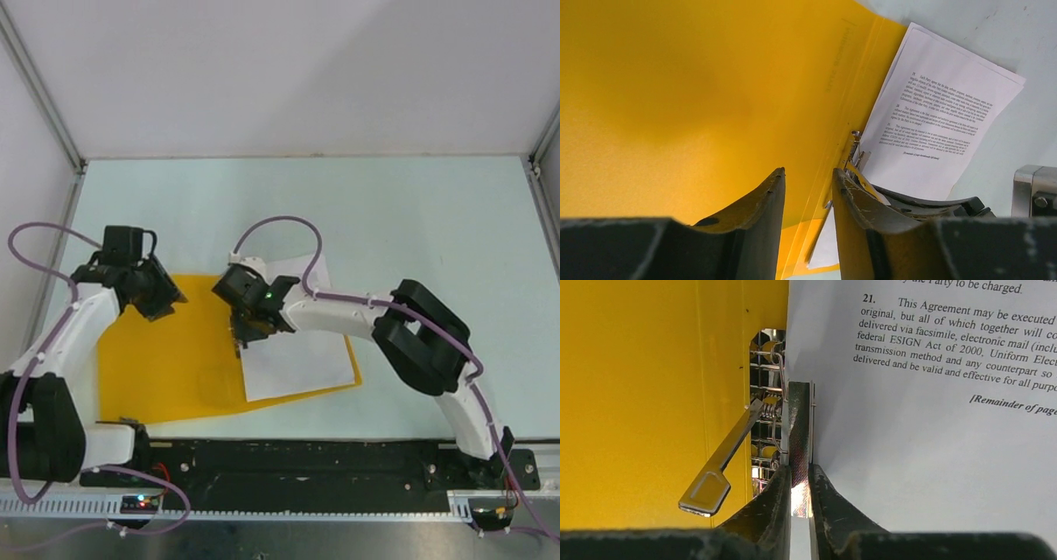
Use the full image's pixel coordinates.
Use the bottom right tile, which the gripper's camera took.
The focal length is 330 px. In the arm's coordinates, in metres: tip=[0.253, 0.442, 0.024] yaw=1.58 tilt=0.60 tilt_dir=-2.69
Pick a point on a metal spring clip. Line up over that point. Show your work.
Metal spring clip: at (799, 421)
Where the gripper would land: (800, 471)
Gap right in the image ≈ -0.001 m
Gap up in the image ≈ 0.024 m
Image right, in the arm's axes = (cos(yaw), sin(yaw)) = (cos(1.58), sin(1.58)) = (-0.009, 1.000)
Image up, in the arm's axes = (-sin(yaw), cos(yaw)) = (-1.000, -0.009)
Move = gap right × image right + gap up × image up = -0.001 × (-0.009, 1.000) + 0.024 × (-1.000, -0.009) = (-0.024, -0.001) m
Target = tip + move = (0.253, 0.442) + (-0.024, -0.001) = (0.229, 0.441) m
Length of the move = √((-0.024)² + (-0.001)²) = 0.024 m
Lined up already (within 0.02 m)? 0.024 ≥ 0.02, so no
